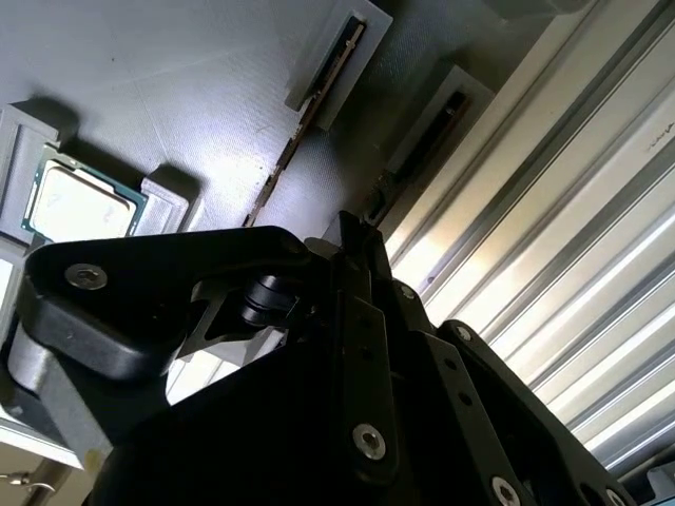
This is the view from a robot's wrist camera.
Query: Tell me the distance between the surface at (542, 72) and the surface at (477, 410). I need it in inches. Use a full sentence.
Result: The straight-line distance between the surface at (542, 72) and the surface at (477, 410) is 4.8 in.
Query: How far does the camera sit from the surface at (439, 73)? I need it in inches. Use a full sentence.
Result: Measured from the camera, the surface at (439, 73) is 5.4 in away.
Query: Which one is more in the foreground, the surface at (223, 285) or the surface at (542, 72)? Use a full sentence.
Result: In this photo, of the surface at (223, 285) and the surface at (542, 72), the one closer to the camera is the surface at (223, 285).
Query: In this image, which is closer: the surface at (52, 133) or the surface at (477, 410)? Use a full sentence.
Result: Between the surface at (52, 133) and the surface at (477, 410), the one that comes first in depth is the surface at (477, 410).
